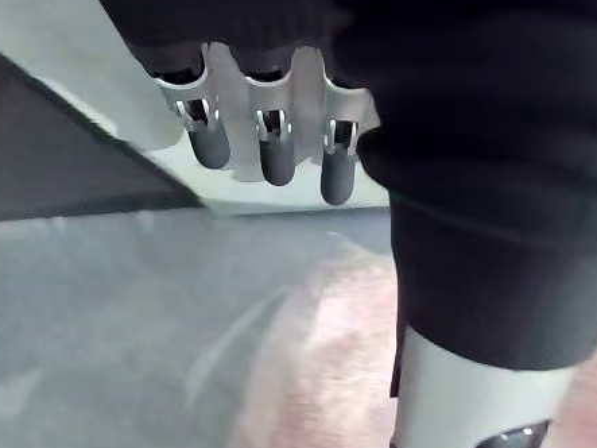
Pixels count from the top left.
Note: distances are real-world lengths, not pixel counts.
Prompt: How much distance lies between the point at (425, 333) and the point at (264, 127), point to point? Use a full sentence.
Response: A string stretched from the point at (425, 333) to the point at (264, 127) would measure 0.103 m.

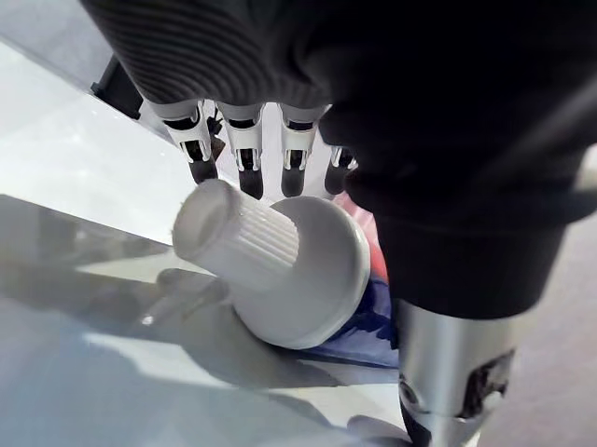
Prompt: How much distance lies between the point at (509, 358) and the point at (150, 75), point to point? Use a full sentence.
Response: A string stretched from the point at (509, 358) to the point at (150, 75) would measure 0.106 m.

